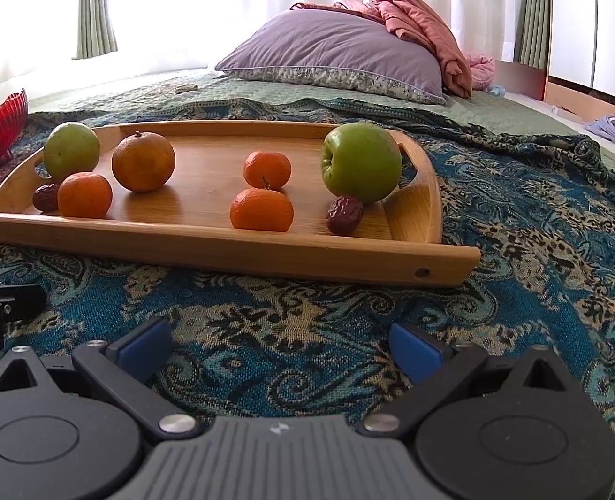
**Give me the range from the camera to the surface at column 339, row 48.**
83 centimetres.

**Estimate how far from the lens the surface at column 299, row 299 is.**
18 centimetres.

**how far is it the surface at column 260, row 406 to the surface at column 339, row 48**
93 centimetres.

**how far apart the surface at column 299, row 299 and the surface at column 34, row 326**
14 centimetres.

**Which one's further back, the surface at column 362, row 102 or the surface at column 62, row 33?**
The surface at column 62, row 33.

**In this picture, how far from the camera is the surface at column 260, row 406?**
12 centimetres.

